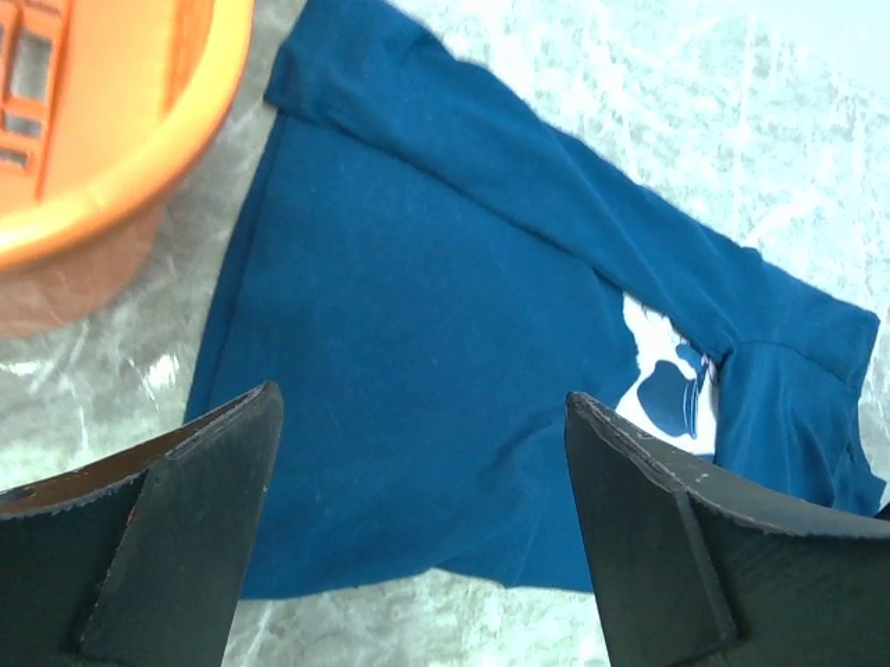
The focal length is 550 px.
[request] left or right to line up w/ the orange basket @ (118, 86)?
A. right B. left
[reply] B. left
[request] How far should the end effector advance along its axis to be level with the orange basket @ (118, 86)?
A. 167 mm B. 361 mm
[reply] A. 167 mm
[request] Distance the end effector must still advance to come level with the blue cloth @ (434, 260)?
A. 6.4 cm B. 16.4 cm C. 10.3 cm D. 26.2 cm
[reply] B. 16.4 cm
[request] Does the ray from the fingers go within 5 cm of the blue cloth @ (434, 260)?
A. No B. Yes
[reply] A. No
